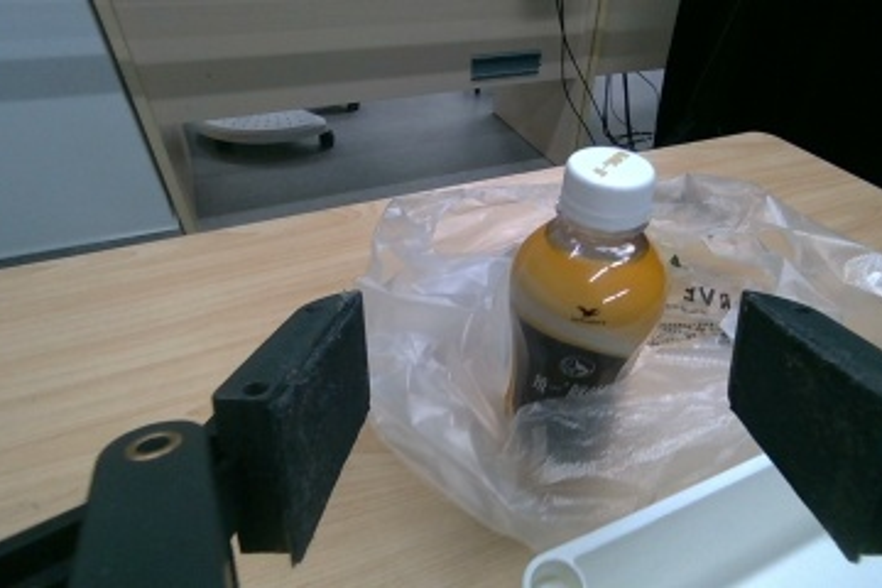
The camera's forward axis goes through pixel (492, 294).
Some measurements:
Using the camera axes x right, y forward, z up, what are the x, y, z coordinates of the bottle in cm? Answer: (3.2, 18.0, 0.8)
